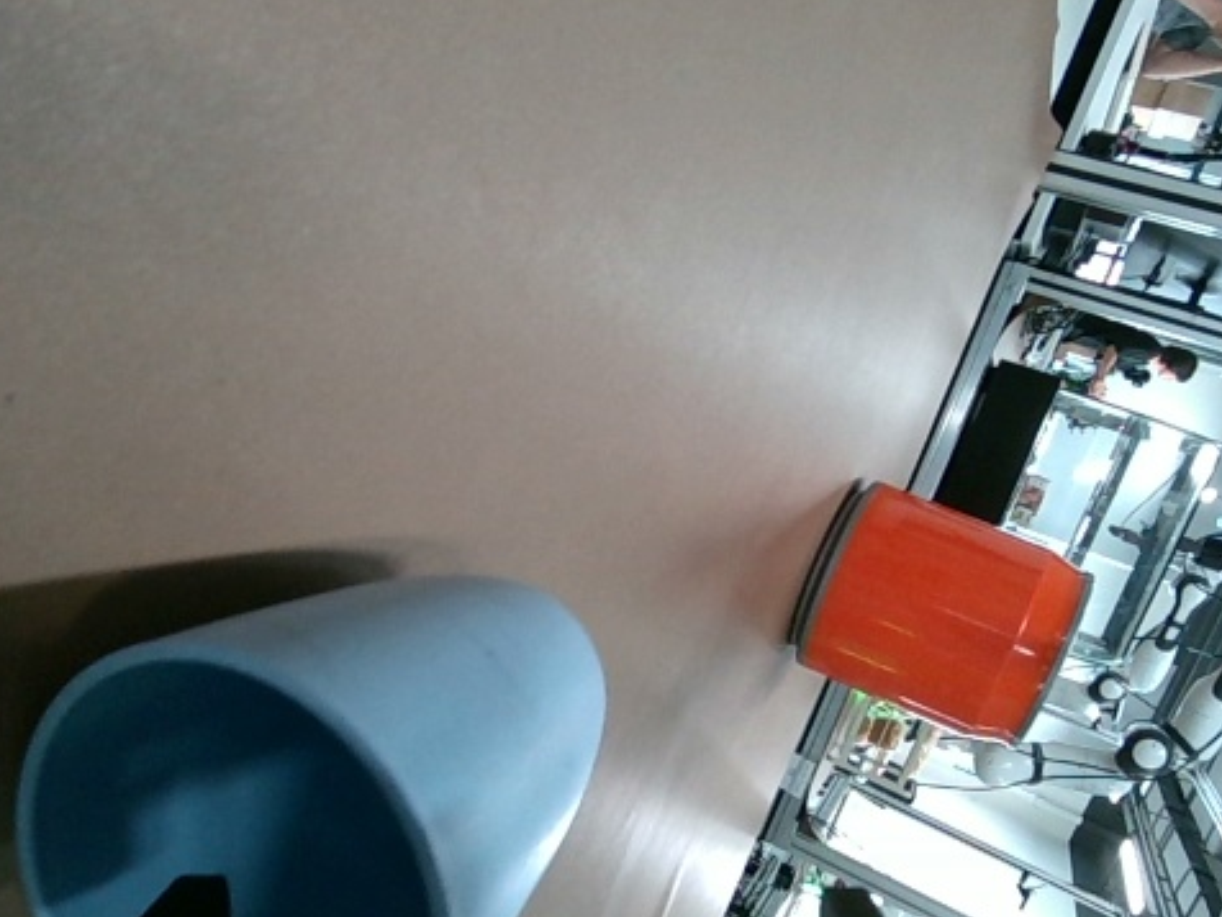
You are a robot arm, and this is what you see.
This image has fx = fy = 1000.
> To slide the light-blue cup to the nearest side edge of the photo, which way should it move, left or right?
left
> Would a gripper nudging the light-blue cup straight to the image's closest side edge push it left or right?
left
